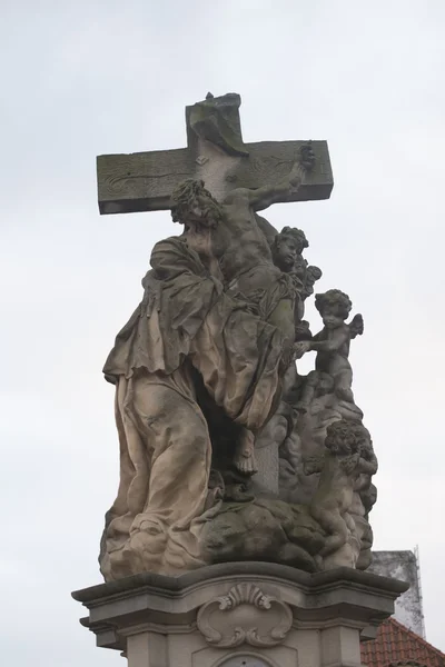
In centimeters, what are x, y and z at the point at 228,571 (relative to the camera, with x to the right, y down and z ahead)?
(4, 143, 1416)

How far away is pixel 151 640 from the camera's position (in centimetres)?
1404

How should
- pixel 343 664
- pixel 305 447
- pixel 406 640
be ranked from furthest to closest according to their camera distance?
pixel 406 640 > pixel 305 447 > pixel 343 664

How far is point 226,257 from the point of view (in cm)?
1670

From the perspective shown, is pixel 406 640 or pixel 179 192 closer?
pixel 179 192

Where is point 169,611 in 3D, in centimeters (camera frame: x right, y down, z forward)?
(-31, 165, 1403)

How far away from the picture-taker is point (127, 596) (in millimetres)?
14054

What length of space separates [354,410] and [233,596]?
3.05 metres

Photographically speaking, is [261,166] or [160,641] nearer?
[160,641]

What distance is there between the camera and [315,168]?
18.2 meters

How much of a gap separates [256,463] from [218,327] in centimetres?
98

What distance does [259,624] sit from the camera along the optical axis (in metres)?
14.2

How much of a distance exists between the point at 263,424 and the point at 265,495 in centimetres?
51

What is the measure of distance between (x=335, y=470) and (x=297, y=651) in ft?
5.12

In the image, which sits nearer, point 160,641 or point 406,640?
point 160,641

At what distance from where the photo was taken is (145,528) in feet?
47.6

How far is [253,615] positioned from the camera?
1418 cm

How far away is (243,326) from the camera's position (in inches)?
607

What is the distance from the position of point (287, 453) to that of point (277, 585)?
7.30 ft

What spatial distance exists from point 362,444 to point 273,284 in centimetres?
150

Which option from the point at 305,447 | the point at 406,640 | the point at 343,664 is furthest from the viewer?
the point at 406,640

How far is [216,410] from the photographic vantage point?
15447 millimetres

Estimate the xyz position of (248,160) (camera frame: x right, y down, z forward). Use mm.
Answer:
(200, -1325, 18125)
